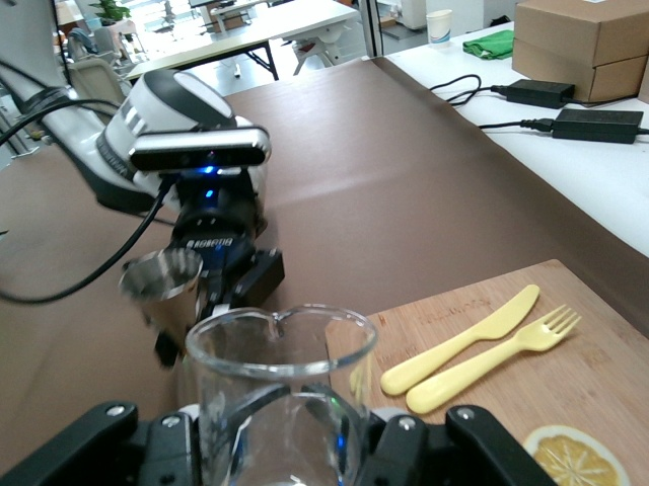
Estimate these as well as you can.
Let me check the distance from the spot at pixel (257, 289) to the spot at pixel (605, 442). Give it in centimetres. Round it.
I get 26cm.
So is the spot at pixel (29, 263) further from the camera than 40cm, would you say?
yep
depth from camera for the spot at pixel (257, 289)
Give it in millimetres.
Roughly 290mm from the viewpoint.
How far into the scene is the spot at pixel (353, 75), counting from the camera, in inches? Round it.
I'd estimate 44in.
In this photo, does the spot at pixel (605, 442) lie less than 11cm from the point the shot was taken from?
nope
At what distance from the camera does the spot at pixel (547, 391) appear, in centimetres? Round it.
I'd estimate 29cm.
